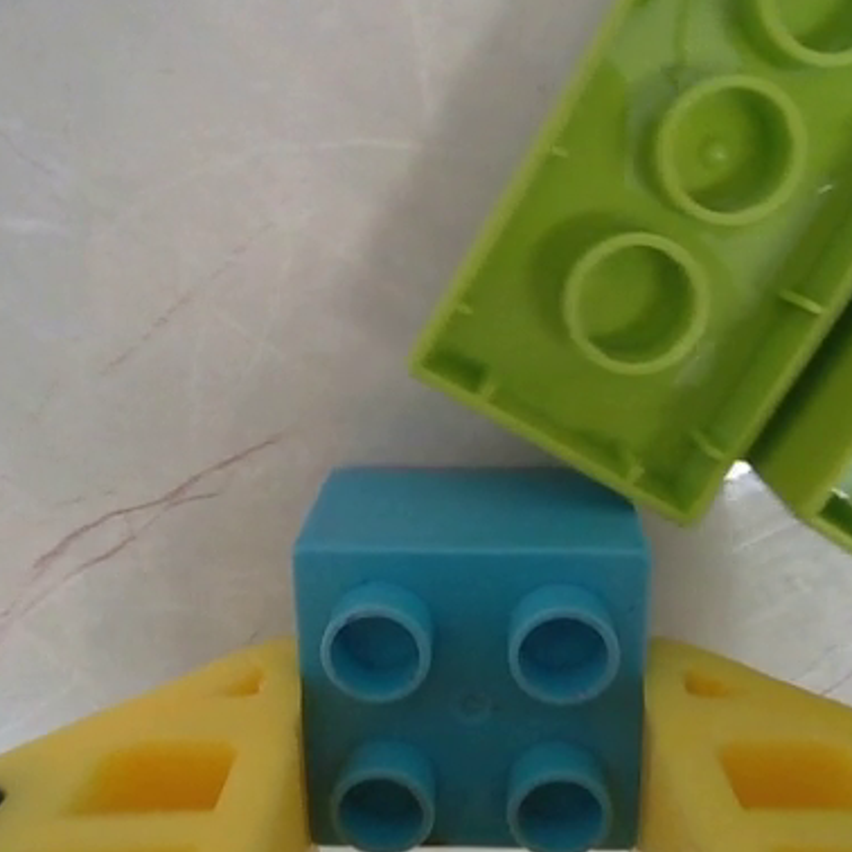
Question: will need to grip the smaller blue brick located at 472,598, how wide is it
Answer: 1.2 in

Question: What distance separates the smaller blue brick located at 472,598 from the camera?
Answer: 3.0 in

